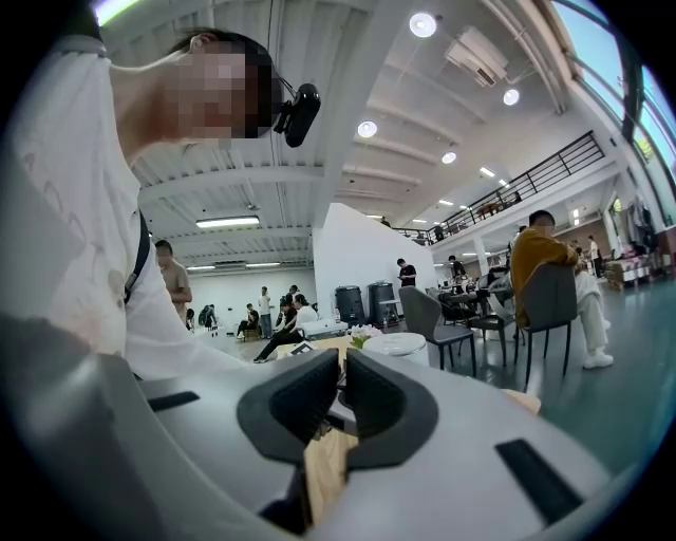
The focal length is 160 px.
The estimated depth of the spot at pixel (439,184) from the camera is 5.60 m.
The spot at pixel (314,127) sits 1.40 m from the camera.
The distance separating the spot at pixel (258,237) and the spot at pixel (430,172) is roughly 7.23 m.
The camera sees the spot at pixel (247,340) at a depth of 4.20 m.
